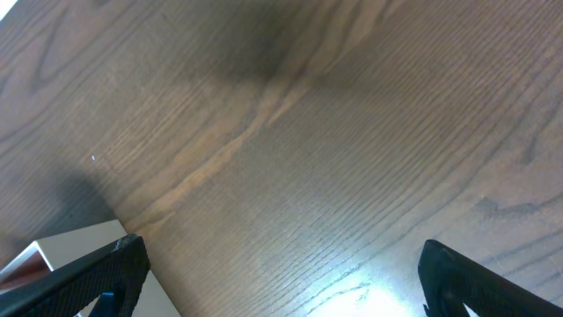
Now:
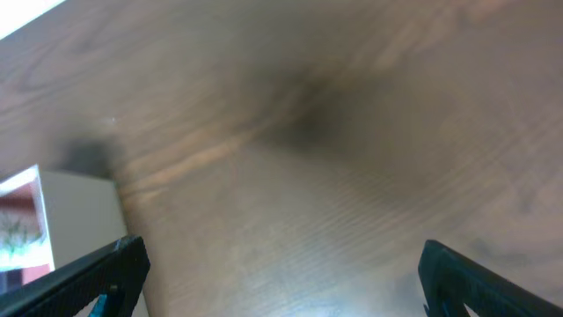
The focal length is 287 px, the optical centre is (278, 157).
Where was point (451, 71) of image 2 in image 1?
[433, 27]
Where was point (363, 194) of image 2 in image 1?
[367, 177]
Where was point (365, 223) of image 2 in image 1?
[374, 205]
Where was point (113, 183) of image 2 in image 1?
[117, 220]
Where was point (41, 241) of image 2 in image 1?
hidden
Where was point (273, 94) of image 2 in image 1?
[252, 93]
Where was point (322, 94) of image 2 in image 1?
[303, 82]
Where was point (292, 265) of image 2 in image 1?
[313, 260]
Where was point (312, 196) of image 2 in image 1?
[317, 191]
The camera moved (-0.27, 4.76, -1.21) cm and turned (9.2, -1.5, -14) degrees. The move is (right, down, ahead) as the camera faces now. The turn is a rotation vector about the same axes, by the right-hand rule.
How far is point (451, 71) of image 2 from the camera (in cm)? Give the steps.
In image 1: (433, 27)
Lens distortion: small
Without the rotation = (433, 27) rotated by (-9.2, 1.5, 14) degrees = (456, 117)
Disparity in y = 117 - 71 = 46 px
Pixels from centre = 117 - 157 = -40 px
Depth = (focal length · move down - pixels from centre · move ahead) / disparity = (287 · 4.76 - (-40) · (-1.21)) / 46 = (1366.12 - 48.4) / 46 = 1317.72 / 46 = 28.6 cm
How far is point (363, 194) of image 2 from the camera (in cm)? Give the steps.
In image 1: (367, 177)
Lens distortion: small
Without the rotation = (367, 177) rotated by (-9.2, 1.5, 14) degrees = (365, 247)
Disparity in y = 247 - 194 = 53 px
Pixels from centre = 247 - 157 = 90 px
Depth = (focal length · move down - pixels from centre · move ahead) / disparity = (287 · 4.76 - 90 · (-1.21)) / 53 = (1366.12 - (-108.9)) / 53 = 1475.02 / 53 = 27.8 cm
